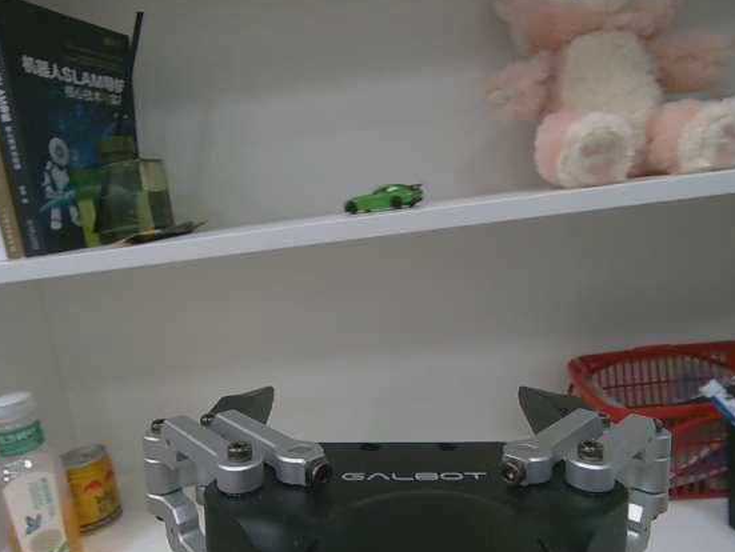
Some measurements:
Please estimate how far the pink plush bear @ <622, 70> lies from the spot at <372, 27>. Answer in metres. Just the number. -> 0.299
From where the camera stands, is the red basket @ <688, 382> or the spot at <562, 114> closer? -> spot at <562, 114>
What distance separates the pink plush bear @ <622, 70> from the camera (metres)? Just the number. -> 0.511
